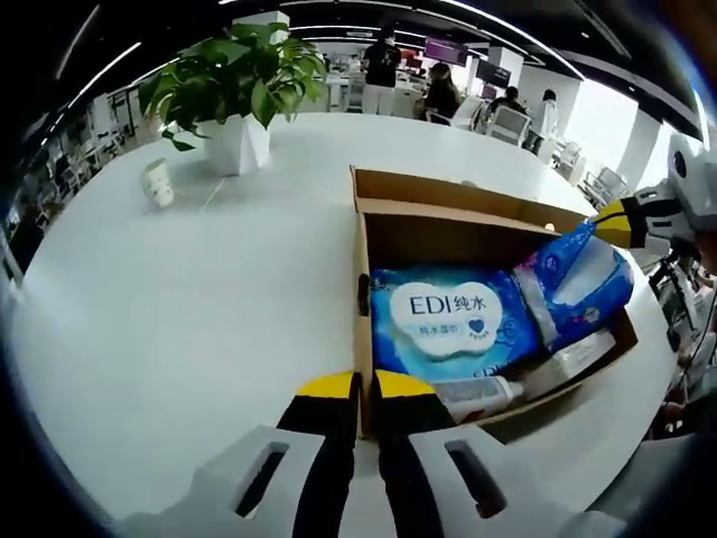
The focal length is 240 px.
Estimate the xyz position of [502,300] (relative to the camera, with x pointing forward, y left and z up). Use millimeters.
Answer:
(204, -134, -33)

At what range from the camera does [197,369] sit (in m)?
0.162

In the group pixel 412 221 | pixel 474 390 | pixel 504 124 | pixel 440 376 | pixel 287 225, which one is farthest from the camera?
pixel 504 124

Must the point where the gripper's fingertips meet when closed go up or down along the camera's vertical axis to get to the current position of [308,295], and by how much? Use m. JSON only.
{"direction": "up", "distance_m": 0.022}

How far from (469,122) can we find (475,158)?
2346 mm

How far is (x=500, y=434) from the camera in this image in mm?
143

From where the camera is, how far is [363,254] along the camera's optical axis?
5.71 inches

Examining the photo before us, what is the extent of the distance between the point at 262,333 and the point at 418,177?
279mm

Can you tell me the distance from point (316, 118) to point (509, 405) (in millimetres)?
931

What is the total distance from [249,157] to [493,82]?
158.17 inches

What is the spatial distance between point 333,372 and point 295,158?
43.8cm

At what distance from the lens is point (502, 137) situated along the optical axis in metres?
2.308

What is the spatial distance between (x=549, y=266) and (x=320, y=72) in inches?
19.81

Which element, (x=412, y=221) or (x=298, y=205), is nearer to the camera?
(x=412, y=221)

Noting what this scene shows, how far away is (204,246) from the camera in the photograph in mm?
264

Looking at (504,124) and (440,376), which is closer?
(440,376)

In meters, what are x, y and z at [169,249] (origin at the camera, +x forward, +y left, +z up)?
(0.254, 0.283, 0.025)

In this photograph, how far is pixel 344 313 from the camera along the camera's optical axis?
222 mm

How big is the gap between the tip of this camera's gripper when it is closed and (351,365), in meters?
0.072

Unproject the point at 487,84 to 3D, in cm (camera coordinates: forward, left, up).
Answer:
(252.2, -192.8, 288.3)

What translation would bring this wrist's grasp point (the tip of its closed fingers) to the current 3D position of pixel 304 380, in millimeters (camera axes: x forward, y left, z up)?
(50, 48, -43)

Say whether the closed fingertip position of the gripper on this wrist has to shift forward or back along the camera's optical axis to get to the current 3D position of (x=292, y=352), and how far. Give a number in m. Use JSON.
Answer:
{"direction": "forward", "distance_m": 0.065}

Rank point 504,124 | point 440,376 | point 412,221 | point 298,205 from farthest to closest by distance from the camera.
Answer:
point 504,124
point 298,205
point 412,221
point 440,376

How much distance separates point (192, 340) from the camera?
0.179 metres

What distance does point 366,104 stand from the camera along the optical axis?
2.266m

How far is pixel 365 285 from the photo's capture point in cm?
13.8
